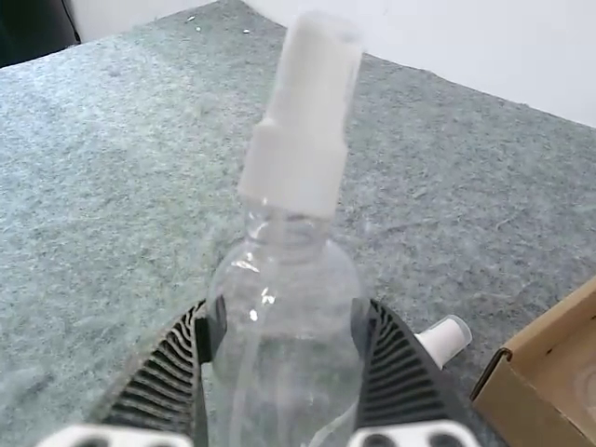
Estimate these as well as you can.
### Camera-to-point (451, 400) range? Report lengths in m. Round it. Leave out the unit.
0.09

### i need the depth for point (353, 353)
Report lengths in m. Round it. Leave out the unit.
0.12

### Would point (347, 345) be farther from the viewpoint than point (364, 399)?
yes

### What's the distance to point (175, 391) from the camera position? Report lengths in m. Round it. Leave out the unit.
0.09

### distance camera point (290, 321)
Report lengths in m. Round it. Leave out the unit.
0.12

